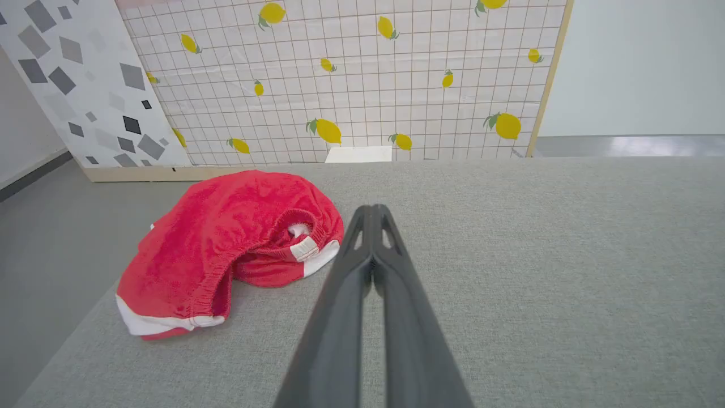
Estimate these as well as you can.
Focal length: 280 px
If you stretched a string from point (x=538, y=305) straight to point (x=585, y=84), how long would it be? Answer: Roughly 108.1 cm
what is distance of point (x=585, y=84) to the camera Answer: Roughly 94.5 cm
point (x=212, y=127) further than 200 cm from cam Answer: No
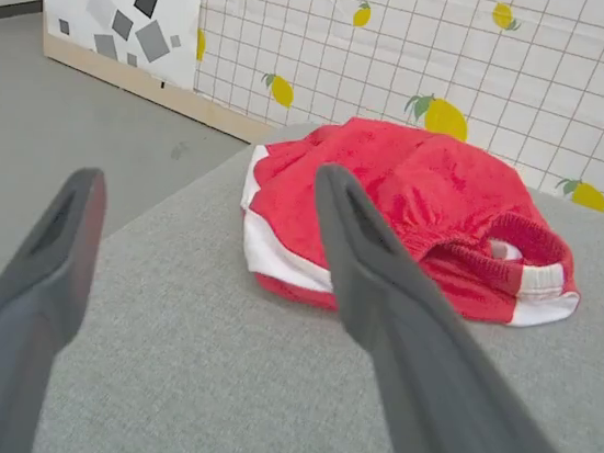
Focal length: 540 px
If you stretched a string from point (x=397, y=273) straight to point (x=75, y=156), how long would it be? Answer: Roughly 112.2 cm
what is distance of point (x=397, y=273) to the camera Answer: Roughly 8.6 cm
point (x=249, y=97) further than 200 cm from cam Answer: No
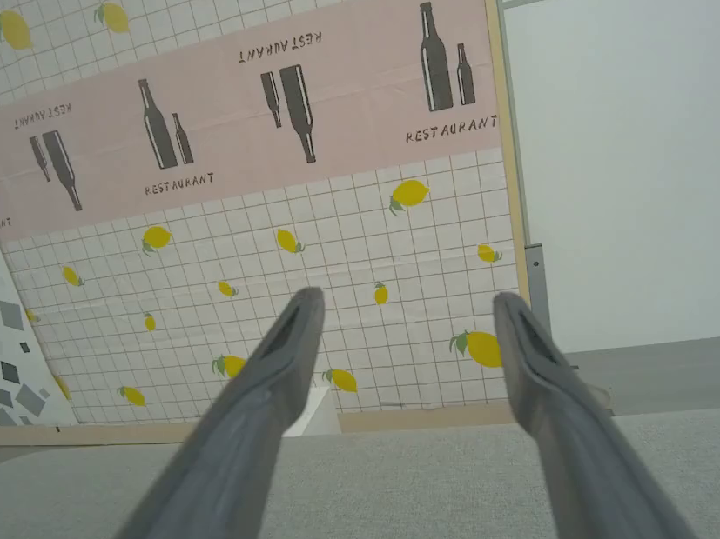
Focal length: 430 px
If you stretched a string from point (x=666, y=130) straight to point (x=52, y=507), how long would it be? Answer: Roughly 116.9 cm
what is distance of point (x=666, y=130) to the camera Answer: Roughly 84.8 cm
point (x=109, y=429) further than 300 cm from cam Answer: No
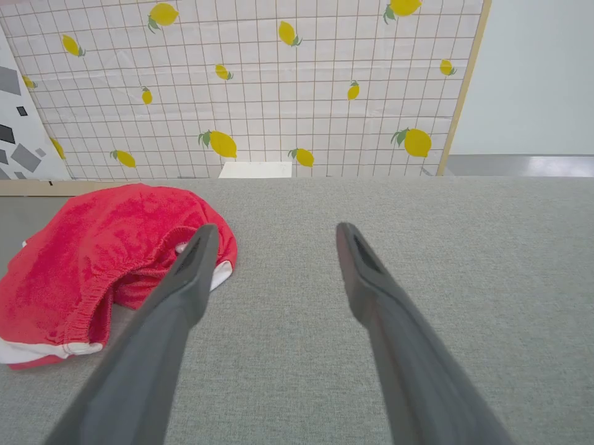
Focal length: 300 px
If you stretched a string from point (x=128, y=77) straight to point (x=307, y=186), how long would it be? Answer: Roughly 70.2 cm
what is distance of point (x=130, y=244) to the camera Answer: Roughly 24.6 cm
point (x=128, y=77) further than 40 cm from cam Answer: Yes
